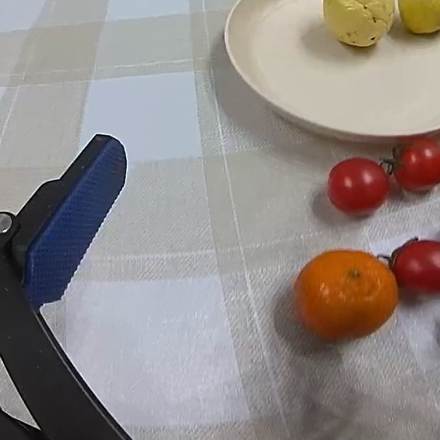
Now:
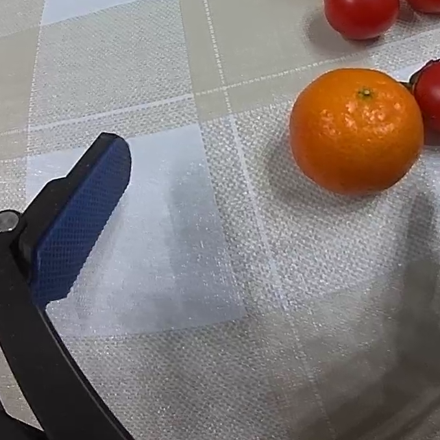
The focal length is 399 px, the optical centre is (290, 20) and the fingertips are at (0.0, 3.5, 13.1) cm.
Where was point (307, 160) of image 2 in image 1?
[306, 315]
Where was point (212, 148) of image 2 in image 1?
[229, 295]
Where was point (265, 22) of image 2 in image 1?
[277, 193]
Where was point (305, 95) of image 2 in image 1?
[308, 268]
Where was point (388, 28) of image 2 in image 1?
[379, 206]
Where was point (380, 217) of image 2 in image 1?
[360, 354]
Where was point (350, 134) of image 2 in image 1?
[340, 302]
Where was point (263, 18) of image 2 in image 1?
[275, 189]
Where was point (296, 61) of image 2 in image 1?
[301, 229]
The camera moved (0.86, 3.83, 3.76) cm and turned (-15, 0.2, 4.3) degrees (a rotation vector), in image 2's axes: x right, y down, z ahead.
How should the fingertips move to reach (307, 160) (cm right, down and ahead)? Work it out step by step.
Same point in image 1: (306, 315)
Lens distortion: too large to triangulate
Depth by eye: about 11.4 cm
Right of the camera: about 0.5 cm
Down from the camera: about 4.2 cm
From the fingertips = (right, down, depth) - fingertips = (0.5, 4.2, 11.4) - (0.0, 3.5, 13.1) = (0.5, 0.7, -1.7) cm
Would the fingertips close on that exact spot? yes
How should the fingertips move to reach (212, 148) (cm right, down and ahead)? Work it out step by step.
Same point in image 1: (229, 295)
Lens distortion: too large to triangulate
Depth by eye: about 14.3 cm
Right of the camera: about -2.9 cm
Down from the camera: about 4.8 cm
From the fingertips = (right, down, depth) - fingertips = (-2.9, 4.8, 14.3) - (0.0, 3.5, 13.1) = (-2.9, 1.3, 1.2) cm
Would the fingertips close on that exact spot? maybe
